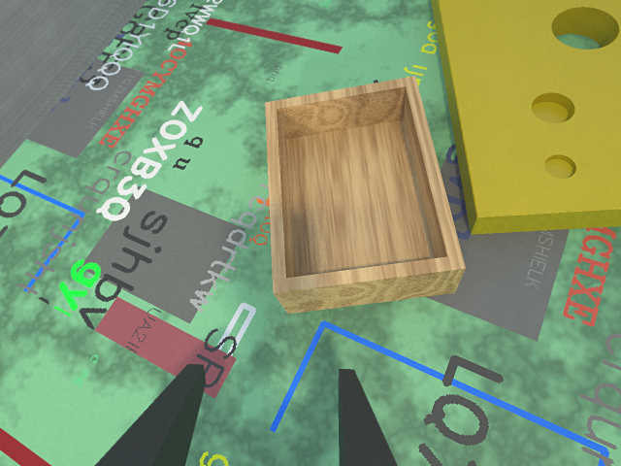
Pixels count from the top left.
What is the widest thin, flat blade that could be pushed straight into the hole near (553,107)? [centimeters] 2.0
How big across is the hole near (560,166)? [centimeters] 1.4
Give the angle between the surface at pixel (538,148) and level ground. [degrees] 0
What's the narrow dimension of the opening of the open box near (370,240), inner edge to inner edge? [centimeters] 6.8
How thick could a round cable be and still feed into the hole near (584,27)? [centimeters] 3.4
